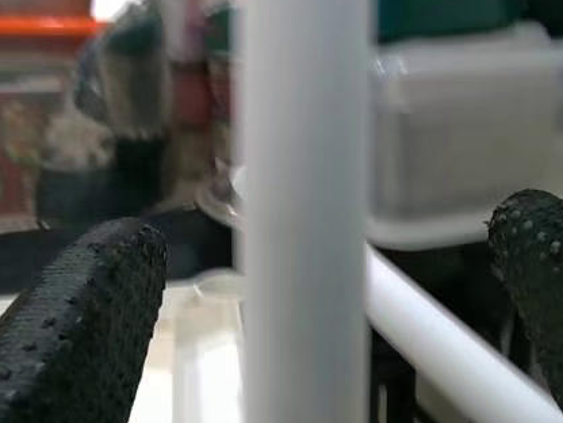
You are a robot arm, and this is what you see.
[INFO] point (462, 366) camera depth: 0.274 m
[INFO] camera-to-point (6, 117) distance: 0.805 m
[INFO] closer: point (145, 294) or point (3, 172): Point (145, 294)
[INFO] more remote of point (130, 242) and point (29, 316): Point (130, 242)
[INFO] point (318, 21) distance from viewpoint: 0.107 m
